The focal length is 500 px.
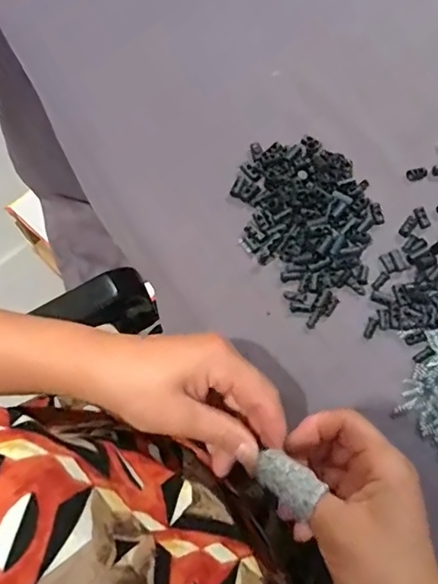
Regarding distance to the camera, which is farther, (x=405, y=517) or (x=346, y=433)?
(x=346, y=433)

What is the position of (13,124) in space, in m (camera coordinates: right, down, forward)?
(-0.283, -0.231, 0.680)

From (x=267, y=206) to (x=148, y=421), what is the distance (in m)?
0.208

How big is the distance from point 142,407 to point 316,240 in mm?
198

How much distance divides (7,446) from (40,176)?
60.6 cm

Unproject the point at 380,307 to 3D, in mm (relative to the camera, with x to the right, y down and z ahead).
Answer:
(130, 11, 402)

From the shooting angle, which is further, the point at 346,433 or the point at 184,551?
the point at 346,433

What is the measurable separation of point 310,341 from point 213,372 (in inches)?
4.82

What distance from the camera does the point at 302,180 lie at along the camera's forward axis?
423 mm

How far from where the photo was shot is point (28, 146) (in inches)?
27.76

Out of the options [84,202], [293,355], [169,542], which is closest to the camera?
[169,542]

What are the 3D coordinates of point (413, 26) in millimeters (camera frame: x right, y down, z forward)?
(207, -283, 510)

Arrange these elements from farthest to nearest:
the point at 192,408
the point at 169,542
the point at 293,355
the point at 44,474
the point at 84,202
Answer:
the point at 84,202 → the point at 293,355 → the point at 192,408 → the point at 169,542 → the point at 44,474

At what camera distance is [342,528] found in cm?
27.5

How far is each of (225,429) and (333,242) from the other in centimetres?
18.3

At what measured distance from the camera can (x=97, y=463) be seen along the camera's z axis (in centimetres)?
26.2

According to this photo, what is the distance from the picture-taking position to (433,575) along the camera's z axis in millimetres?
266

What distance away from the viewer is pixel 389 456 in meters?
0.296

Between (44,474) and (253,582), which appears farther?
(253,582)

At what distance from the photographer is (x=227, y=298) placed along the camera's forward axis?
40.6 cm

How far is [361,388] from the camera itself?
1.261ft

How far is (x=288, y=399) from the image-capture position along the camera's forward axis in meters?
0.369

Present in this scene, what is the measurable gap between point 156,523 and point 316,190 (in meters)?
0.279
